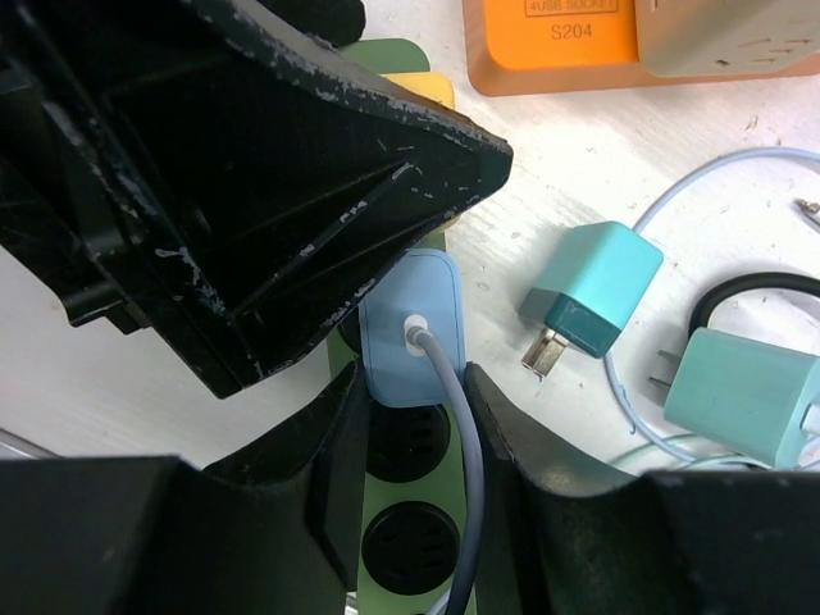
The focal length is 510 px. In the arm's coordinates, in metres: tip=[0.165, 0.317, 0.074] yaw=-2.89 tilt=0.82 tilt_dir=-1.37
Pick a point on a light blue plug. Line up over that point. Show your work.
Light blue plug: at (741, 391)
Going straight down, the gripper lands at: (408, 349)
Error right in the picture ≈ 0.120 m
Error up in the picture ≈ -0.011 m
Picture right, in the arm's axes = (cos(yaw), sin(yaw)) = (cos(-2.89), sin(-2.89)) = (-0.969, -0.249)
Picture up, in the arm's axes = (-sin(yaw), cos(yaw)) = (0.249, -0.969)
Move = error right · picture right + error up · picture up = 0.120 · (-0.969, -0.249) + (-0.011) · (0.249, -0.969) = (-0.119, -0.019) m
Target = tip + move = (0.165, 0.317) + (-0.119, -0.019) = (0.046, 0.298) m
Distance to move = √((-0.119)² + (-0.019)²) = 0.121 m
Lined up to begin with (within 0.02 m)? 0.121 ≥ 0.02, so no
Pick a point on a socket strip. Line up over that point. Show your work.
Socket strip: at (687, 37)
Going straight down, the gripper lands at: (408, 349)
Error right in the picture ≈ 0.079 m
Error up in the picture ≈ 0.099 m
Picture right, in the arm's axes = (cos(yaw), sin(yaw)) = (cos(-2.89), sin(-2.89)) = (-0.969, -0.249)
Picture up, in the arm's axes = (-sin(yaw), cos(yaw)) = (0.249, -0.969)
Move = error right · picture right + error up · picture up = 0.079 · (-0.969, -0.249) + 0.099 · (0.249, -0.969) = (-0.052, -0.116) m
Target = tip + move = (0.165, 0.317) + (-0.052, -0.116) = (0.113, 0.201) m
Distance to move = √((-0.052)² + (-0.116)²) = 0.127 m
Lined up to begin with (within 0.02 m)? 0.127 ≥ 0.02, so no
